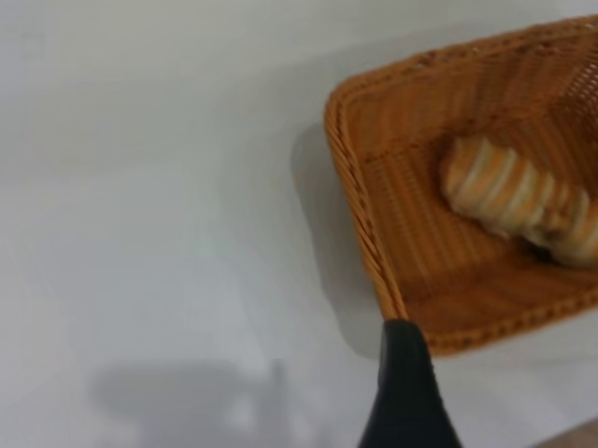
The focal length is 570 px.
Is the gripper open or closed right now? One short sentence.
I can't tell, since only one dark finger-like shape is clearly in view.

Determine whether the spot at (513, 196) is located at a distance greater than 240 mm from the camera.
yep

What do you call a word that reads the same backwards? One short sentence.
It's called a palindrome.

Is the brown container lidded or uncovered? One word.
Uncovered

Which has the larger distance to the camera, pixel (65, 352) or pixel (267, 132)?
pixel (267, 132)

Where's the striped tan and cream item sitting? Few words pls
inside the brown woven basket

